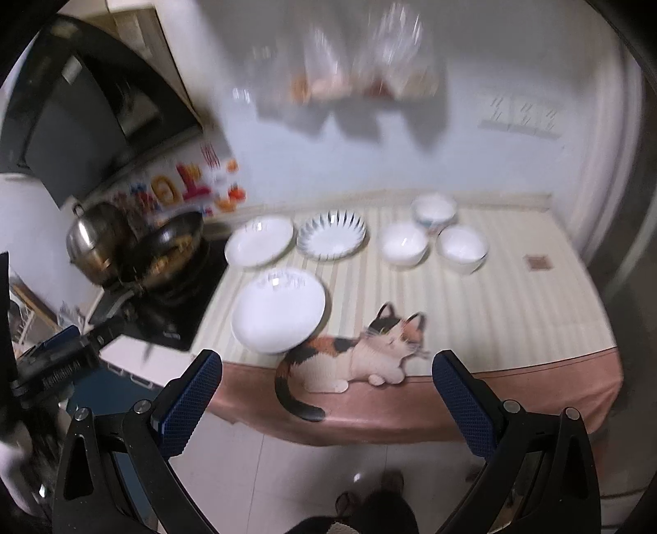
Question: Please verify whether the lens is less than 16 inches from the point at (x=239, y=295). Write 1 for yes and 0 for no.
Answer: 0

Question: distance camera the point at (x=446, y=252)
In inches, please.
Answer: 20.8

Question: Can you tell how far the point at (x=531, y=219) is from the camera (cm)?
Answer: 54.4

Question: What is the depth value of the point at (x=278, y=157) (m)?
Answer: 0.614

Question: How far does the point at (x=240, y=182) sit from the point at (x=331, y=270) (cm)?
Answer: 39.7

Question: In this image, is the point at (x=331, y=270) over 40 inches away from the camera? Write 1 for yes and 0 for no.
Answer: 0

